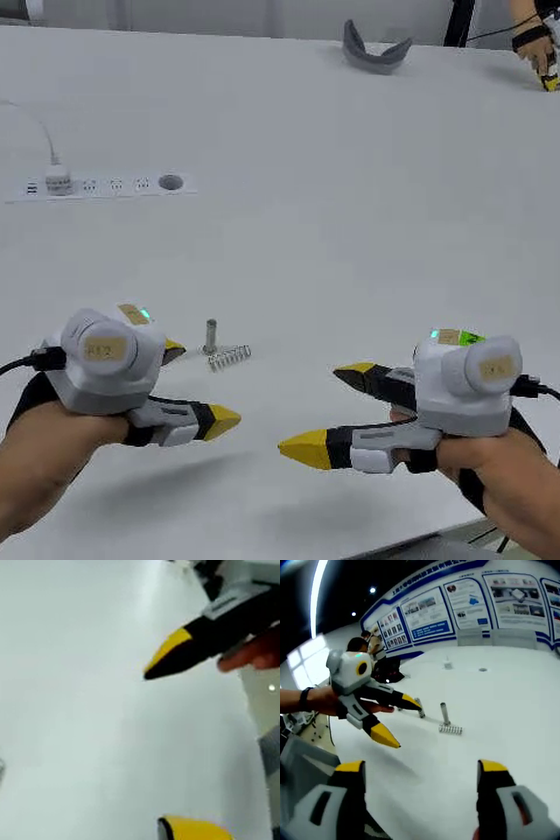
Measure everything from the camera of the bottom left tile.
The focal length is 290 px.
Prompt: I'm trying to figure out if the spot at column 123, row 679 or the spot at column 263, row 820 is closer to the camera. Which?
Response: the spot at column 263, row 820

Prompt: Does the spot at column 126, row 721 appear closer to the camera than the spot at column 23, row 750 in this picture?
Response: nope

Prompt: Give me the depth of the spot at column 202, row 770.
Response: ~263mm

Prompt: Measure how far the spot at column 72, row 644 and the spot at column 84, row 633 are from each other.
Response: ~45mm

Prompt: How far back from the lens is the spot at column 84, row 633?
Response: ~424mm

